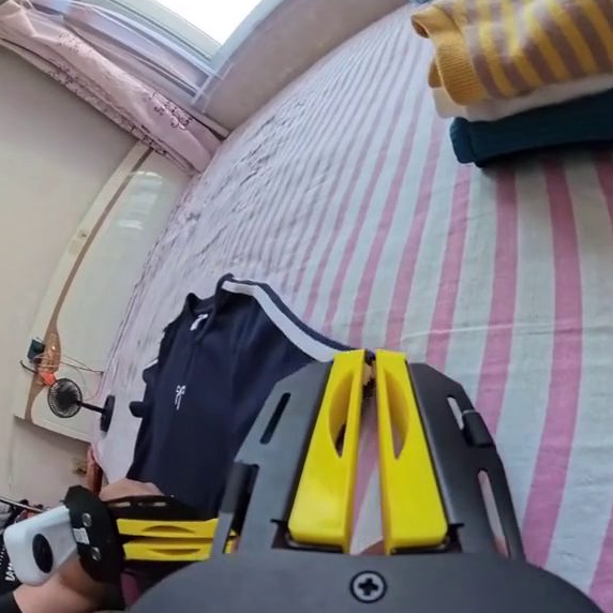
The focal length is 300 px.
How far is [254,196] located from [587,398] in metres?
0.842

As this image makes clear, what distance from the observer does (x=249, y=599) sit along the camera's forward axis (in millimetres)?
38

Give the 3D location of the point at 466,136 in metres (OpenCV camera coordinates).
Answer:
(0.134, -0.159, 0.225)

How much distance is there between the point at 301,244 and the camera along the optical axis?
46.7cm

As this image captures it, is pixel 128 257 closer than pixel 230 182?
No

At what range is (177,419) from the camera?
567 millimetres

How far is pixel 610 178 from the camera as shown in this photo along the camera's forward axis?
14.5 cm

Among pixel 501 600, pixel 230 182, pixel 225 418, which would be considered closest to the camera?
pixel 501 600

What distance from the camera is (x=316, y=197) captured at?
1.667 feet

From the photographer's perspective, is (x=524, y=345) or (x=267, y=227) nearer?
(x=524, y=345)

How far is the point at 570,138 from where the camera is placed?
6.12 inches

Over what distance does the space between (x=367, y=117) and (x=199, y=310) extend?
55.4cm

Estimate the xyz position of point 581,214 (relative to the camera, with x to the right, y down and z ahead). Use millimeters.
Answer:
(195, -78, 156)

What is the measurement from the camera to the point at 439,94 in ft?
0.694

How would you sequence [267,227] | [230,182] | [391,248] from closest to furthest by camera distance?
[391,248] → [267,227] → [230,182]

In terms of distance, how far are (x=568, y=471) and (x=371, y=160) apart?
17.93 inches

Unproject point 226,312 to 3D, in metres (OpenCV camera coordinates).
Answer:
(-0.146, 0.008, 0.548)

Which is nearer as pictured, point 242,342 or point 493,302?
point 493,302

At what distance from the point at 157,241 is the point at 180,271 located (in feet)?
4.916

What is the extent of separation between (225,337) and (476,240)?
0.415 meters

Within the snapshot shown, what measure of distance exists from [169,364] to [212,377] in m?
0.332

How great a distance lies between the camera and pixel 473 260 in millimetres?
216

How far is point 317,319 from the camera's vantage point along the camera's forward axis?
34.0 centimetres
